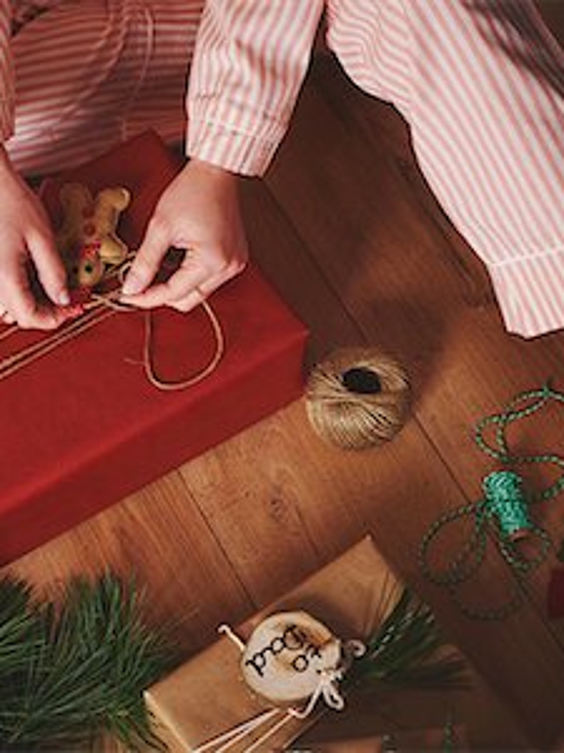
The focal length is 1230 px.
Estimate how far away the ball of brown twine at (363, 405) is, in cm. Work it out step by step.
Endpoints: (303, 398), (410, 398)
Physical span ≈ 9.9 cm
Apparent span = 410 - 303 = 107 px
Distance = focal length × physical span / apparent span = 1230 × 9.9 / 107 = 113.8 cm
